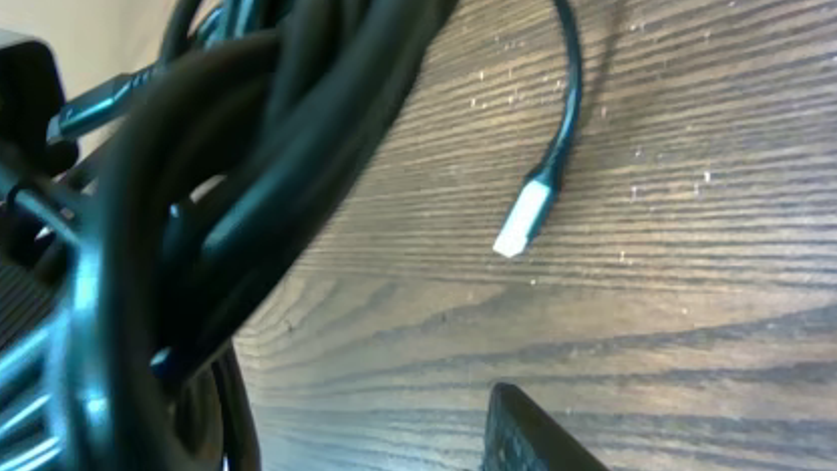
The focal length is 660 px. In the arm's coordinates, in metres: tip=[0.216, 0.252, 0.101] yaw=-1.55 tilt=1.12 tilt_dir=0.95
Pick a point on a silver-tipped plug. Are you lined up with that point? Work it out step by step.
Silver-tipped plug: pixel (532, 206)
Spot straight below the gripper: (765, 359)
Gap right in the image ~ -0.072 m
Gap up in the image ~ 0.042 m
Image right, in the arm's axes = (cos(yaw), sin(yaw)) = (cos(-1.55), sin(-1.55)) = (0.021, -1.000)
Image up, in the arm's axes = (-sin(yaw), cos(yaw)) = (1.000, 0.021)
Move = gap right * image right + gap up * image up = -0.072 * (0.021, -1.000) + 0.042 * (1.000, 0.021) = (0.040, 0.073) m
Target = tip + move = (0.216, 0.252) + (0.040, 0.073) = (0.256, 0.325) m
Length of the move = sqrt(0.040**2 + 0.073**2) = 0.083 m
Lined up (within 0.02 m)? 0.083 >= 0.02, so no
